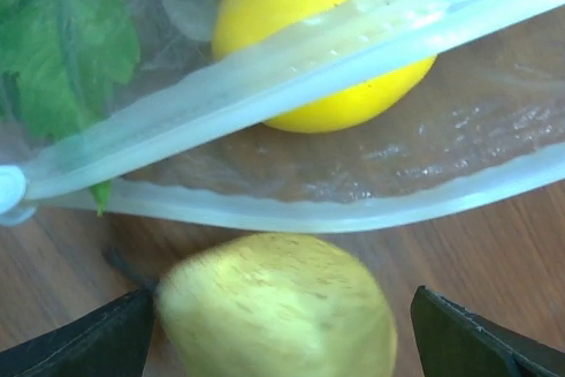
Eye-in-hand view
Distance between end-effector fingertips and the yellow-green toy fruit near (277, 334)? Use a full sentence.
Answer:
The gap from the gripper tips to the yellow-green toy fruit near (277, 334) is around 17 mm.
